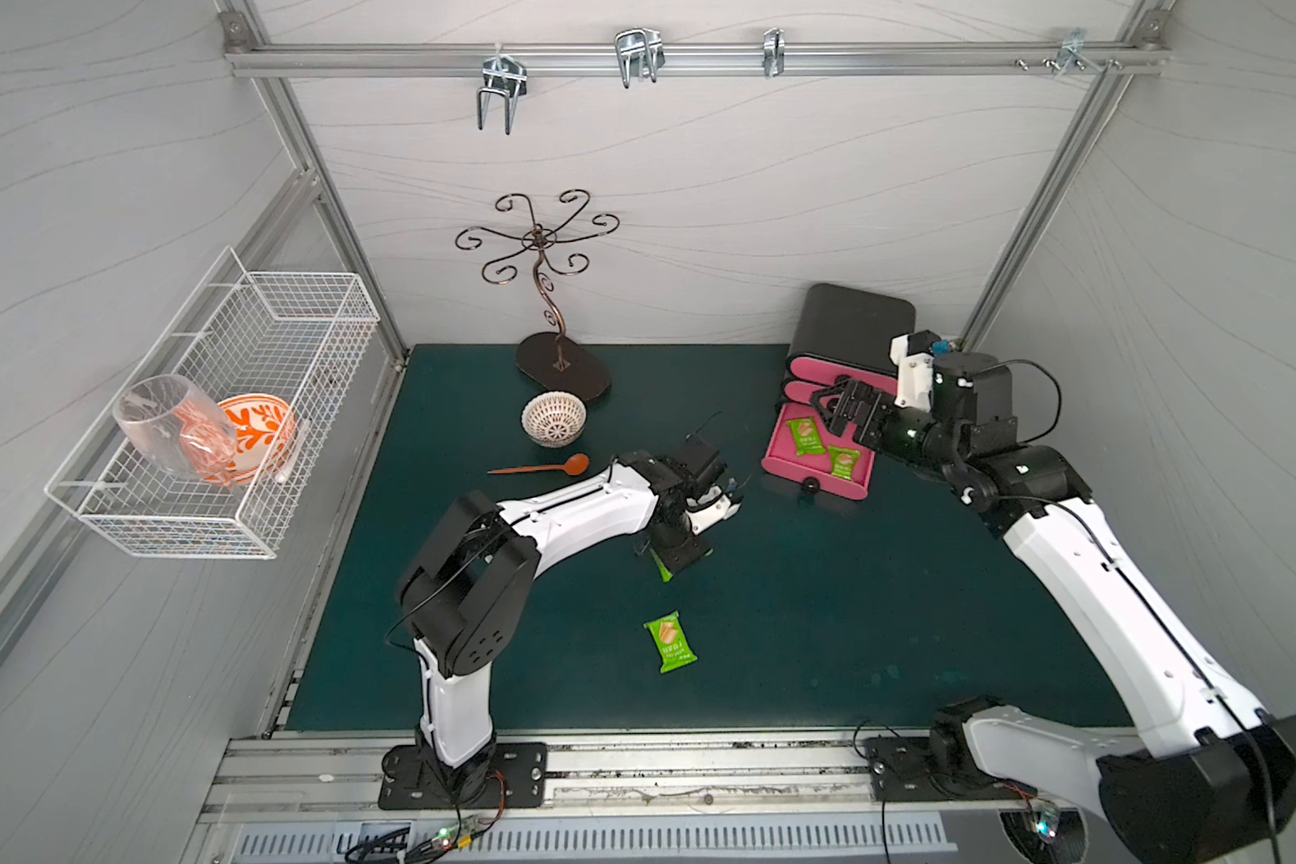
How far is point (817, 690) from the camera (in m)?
0.826
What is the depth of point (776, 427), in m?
1.064
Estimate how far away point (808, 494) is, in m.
1.014
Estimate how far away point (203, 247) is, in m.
0.751
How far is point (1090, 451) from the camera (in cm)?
81.3
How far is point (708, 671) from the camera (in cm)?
83.7
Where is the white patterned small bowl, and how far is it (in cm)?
(552, 420), 110.4 cm
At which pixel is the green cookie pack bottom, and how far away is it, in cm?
(667, 634), 85.6 cm
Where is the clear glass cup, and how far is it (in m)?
(194, 441), 0.559 m
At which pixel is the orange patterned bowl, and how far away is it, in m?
(263, 427), 0.686 m
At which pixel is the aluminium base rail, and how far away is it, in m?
(287, 781), 0.757 m
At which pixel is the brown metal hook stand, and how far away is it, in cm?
(560, 363), 119.1 cm
